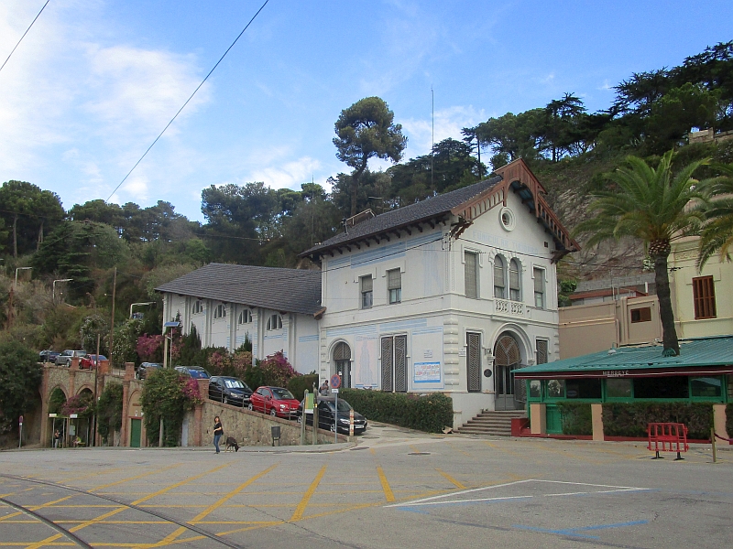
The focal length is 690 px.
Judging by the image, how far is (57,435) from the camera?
49.1 m

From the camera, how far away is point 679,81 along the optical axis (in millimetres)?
59812

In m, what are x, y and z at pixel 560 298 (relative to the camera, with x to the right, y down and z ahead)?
(12.84, 1.61, 45.94)

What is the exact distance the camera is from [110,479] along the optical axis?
16172mm

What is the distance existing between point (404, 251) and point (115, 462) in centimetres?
1765

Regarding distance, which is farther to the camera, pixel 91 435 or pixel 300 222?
pixel 300 222

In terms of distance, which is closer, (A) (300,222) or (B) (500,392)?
(B) (500,392)

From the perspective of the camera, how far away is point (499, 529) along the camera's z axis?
909 cm

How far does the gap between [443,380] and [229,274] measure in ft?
84.5

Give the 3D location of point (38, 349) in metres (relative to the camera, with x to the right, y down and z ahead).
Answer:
(-30.76, 7.01, 65.12)

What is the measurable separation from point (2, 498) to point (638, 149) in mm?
55042

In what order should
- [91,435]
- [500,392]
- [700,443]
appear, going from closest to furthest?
1. [700,443]
2. [500,392]
3. [91,435]

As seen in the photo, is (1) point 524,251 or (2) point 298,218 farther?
(2) point 298,218

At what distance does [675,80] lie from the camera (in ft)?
196

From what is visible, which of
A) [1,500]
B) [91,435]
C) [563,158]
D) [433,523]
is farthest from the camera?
[563,158]

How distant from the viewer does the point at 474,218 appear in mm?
32938

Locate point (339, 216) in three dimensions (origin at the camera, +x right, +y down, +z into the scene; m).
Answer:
(-2.84, -6.11, 72.81)

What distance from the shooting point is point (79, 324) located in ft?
205

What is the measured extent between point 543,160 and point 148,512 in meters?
62.7

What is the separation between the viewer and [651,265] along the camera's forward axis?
44.1 meters

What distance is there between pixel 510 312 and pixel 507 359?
235cm

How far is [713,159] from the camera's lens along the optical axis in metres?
48.7

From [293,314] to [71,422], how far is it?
20.0 metres
